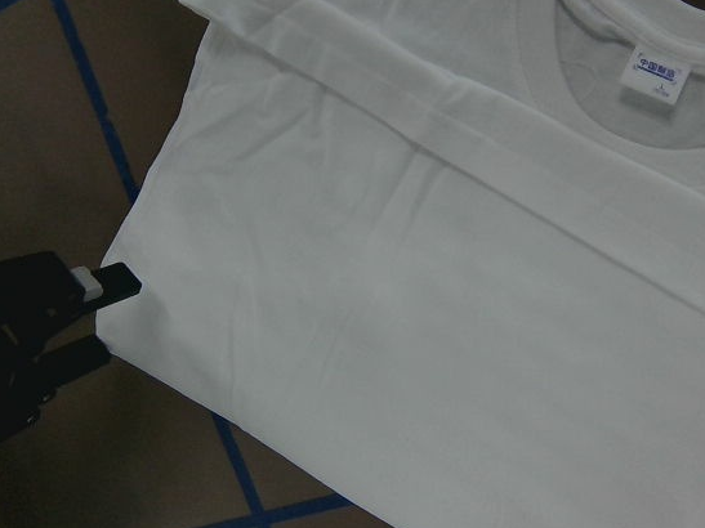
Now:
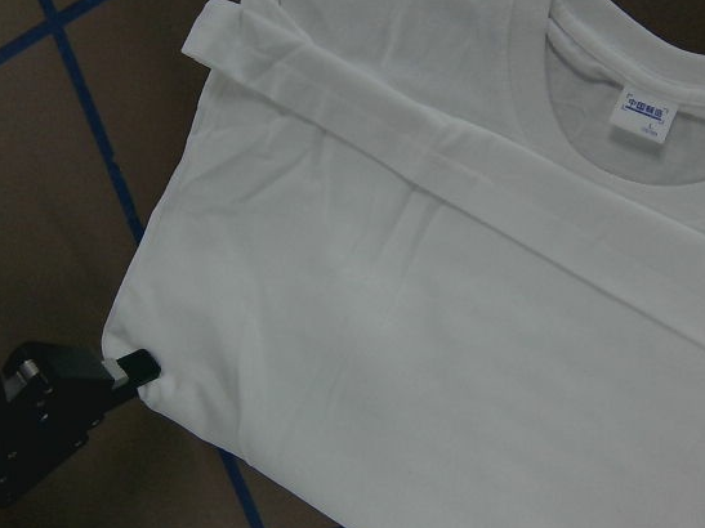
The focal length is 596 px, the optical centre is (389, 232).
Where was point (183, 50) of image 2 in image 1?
[180, 0]
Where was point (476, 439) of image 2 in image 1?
[473, 406]
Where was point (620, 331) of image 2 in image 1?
[624, 298]
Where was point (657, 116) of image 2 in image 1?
[669, 77]
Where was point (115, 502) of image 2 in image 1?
[105, 466]
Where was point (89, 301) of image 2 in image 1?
[81, 262]
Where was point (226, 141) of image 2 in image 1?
[223, 97]
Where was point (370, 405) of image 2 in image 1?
[367, 370]
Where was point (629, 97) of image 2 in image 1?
[641, 57]
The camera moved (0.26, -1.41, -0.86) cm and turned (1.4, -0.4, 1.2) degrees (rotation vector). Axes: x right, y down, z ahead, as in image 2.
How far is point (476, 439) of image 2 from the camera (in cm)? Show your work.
In image 1: (473, 406)
Lens distortion: small
With the camera's turn undone = (473, 406) rotated by (-1.4, 0.4, -1.2) degrees = (482, 420)
Shift in y = 420 - 439 = -19 px
Pixels from centre = 420 - 232 = 188 px
Depth = (focal length * move down - pixels from centre * move ahead) / shift = (596 * (-1.41) - 188 * (-0.86)) / (-19) = (-840.36 - (-161.68)) / (-19) = -678.68 / (-19) = 35.7 cm
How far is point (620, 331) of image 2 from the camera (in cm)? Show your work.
In image 1: (624, 298)
Lens distortion: small
With the camera's turn undone = (624, 298) rotated by (-1.4, 0.4, -1.2) degrees = (631, 308)
Shift in y = 308 - 331 = -23 px
Pixels from centre = 308 - 232 = 76 px
Depth = (focal length * move down - pixels from centre * move ahead) / shift = (596 * (-1.41) - 76 * (-0.86)) / (-23) = (-840.36 - (-65.36)) / (-23) = -775 / (-23) = 33.7 cm
